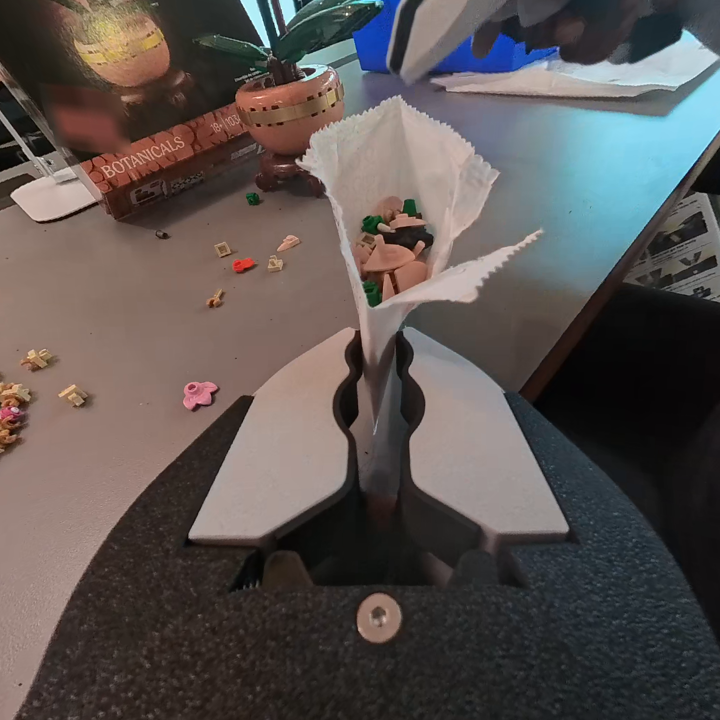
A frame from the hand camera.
Operator: Which of the surface at [447, 143] and the surface at [254, 550] is at the greater distance from the camera?
Robot: surface at [447, 143]
Operator: Which of the surface at [69, 442] and the surface at [88, 375] is at the greater distance from the camera?
Robot: surface at [88, 375]
Operator: Which of the surface at [315, 578] and the surface at [559, 304] is at the greater distance from the camera?
Robot: surface at [559, 304]
Operator: How far is the surface at [269, 440] from where the picture was taken? In centimetres, please. Just the number.
Robot: 8.4
Operator: Kindly provide the distance between the surface at [69, 442] and the surface at [315, 578]. In centimetres, please. Just the number.
Robot: 13.6
